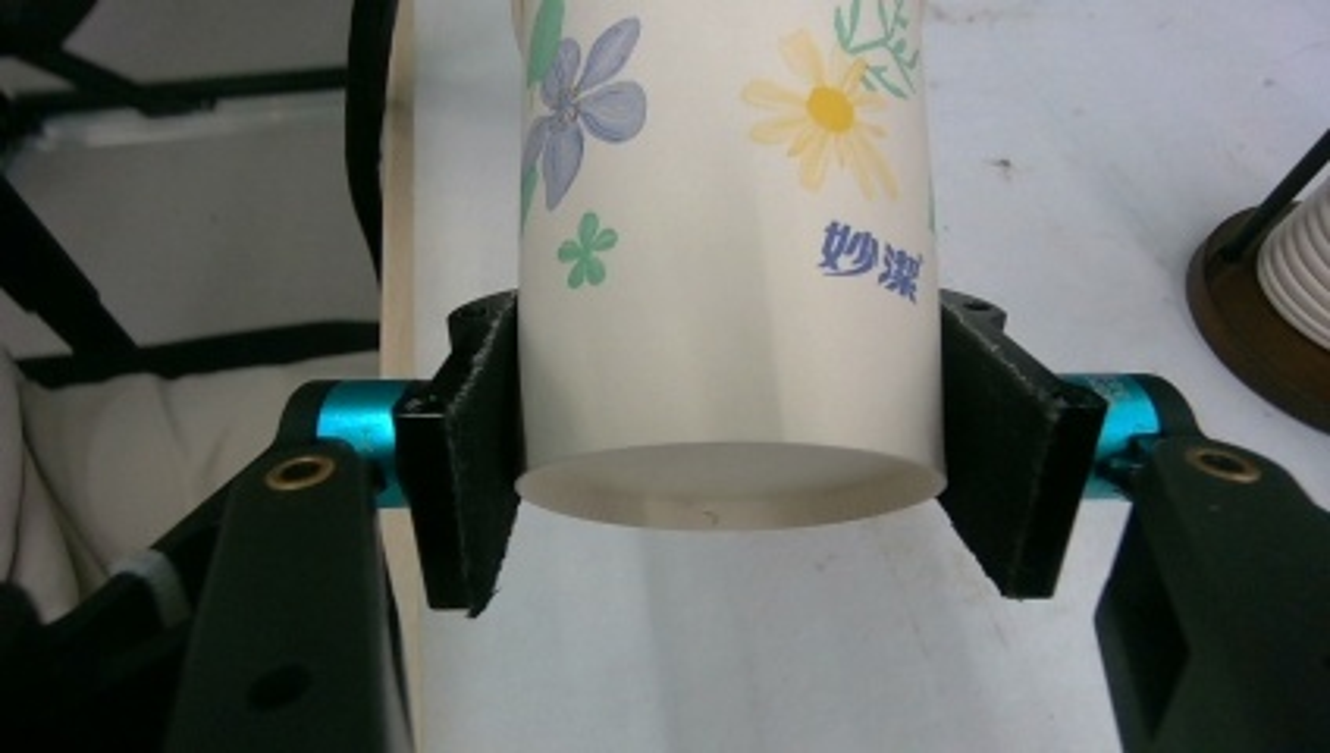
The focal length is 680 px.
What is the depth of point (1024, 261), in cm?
27.2
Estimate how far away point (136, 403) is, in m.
0.394
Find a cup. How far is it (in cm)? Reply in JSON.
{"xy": [726, 331], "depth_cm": 7.6}
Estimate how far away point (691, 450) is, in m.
0.078
